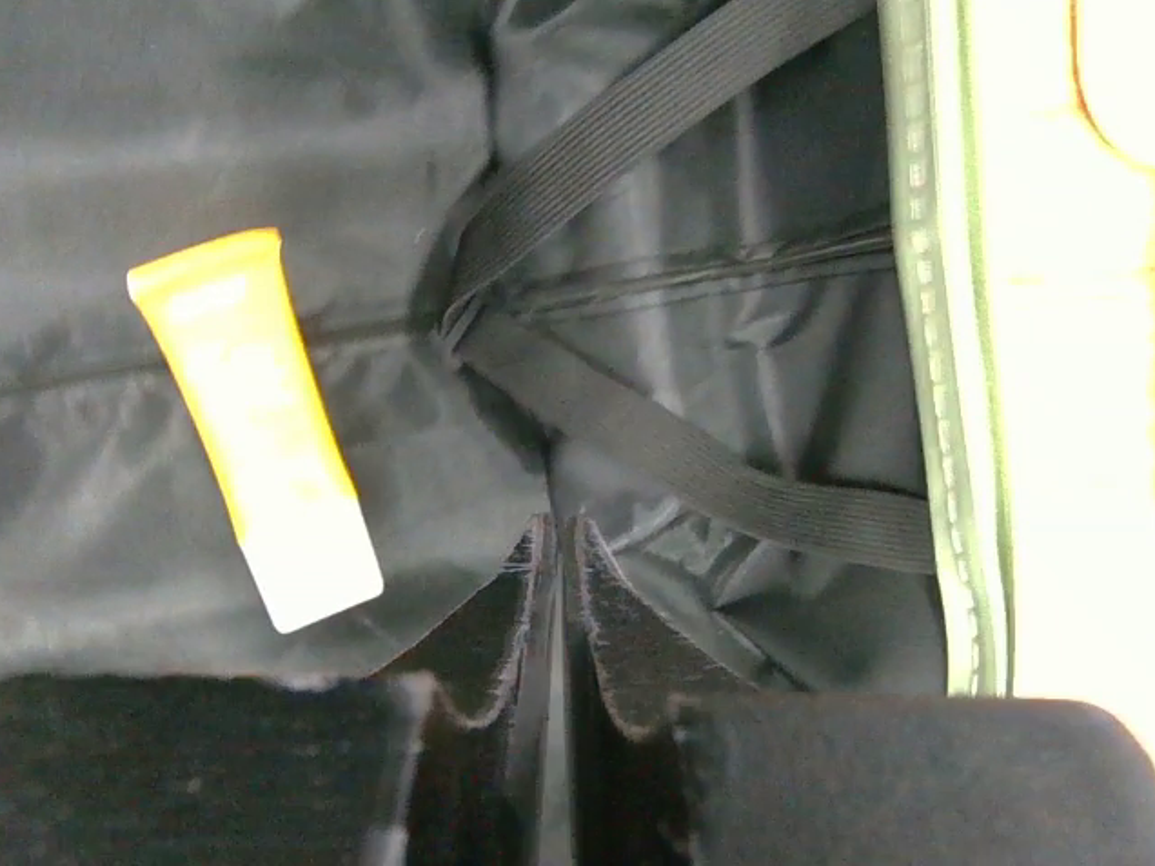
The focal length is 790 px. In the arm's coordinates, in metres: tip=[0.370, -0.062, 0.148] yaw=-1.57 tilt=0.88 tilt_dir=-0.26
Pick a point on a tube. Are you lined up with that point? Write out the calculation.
Tube: at (211, 293)
Spot straight below the gripper: (452, 471)
Gap right in the picture ≈ -0.073 m
Gap up in the picture ≈ 0.054 m
Picture right, in the arm's axes = (cos(yaw), sin(yaw)) = (cos(-1.57), sin(-1.57)) = (0.001, -1.000)
Picture up, in the arm's axes = (-sin(yaw), cos(yaw)) = (1.000, 0.001)
Move = gap right · picture right + gap up · picture up = -0.073 · (0.001, -1.000) + 0.054 · (1.000, 0.001) = (0.054, 0.073) m
Goal = tip + move = (0.370, -0.062) + (0.054, 0.073) = (0.424, 0.011) m
Length of the move = √(0.054² + 0.073²) = 0.091 m
Lined up (within 0.02 m)? 0.091 ≥ 0.02, so no
